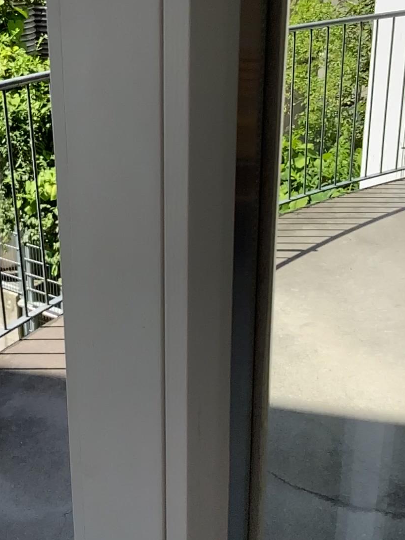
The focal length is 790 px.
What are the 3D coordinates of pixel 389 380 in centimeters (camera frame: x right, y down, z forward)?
(28, 16, 123)

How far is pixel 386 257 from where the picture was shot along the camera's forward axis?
125 centimetres

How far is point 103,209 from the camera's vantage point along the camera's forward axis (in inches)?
14.7

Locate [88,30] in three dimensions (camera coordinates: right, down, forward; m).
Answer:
(-0.05, -0.11, 0.34)

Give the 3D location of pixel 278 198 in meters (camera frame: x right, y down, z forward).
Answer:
(0.13, -0.12, 1.36)

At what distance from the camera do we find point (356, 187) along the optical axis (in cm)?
128

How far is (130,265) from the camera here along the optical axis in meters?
0.38

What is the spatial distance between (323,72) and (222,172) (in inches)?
38.5

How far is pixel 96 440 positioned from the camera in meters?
0.44

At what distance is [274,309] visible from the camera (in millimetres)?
1484

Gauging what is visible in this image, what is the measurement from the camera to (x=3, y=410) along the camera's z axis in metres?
2.67

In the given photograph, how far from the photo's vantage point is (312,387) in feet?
4.81

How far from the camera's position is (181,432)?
394 mm

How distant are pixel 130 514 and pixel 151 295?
0.47 ft

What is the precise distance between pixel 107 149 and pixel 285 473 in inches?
52.9

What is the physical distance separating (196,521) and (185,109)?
0.75ft
